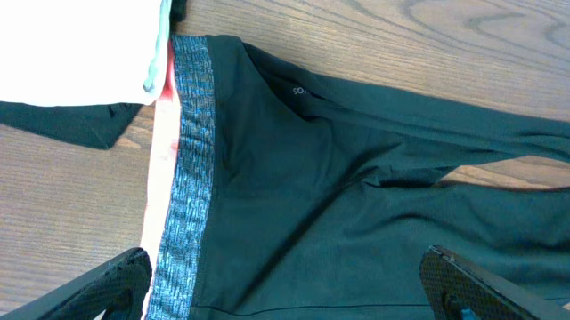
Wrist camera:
forward gripper travel left to the black fabric at <90, 125>:
19.1 centimeters
the black fabric at <90, 125> lateral offset from the fingertips:
18.9 centimeters left
